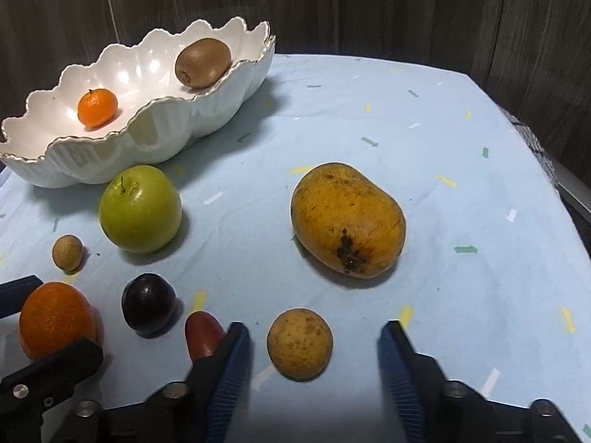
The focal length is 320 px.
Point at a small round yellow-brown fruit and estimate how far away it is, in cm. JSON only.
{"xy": [299, 340], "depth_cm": 11.0}
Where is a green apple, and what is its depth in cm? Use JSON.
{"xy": [138, 210], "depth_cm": 14.0}
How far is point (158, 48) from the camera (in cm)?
30.6
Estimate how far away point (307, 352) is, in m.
0.110
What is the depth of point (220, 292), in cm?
14.9
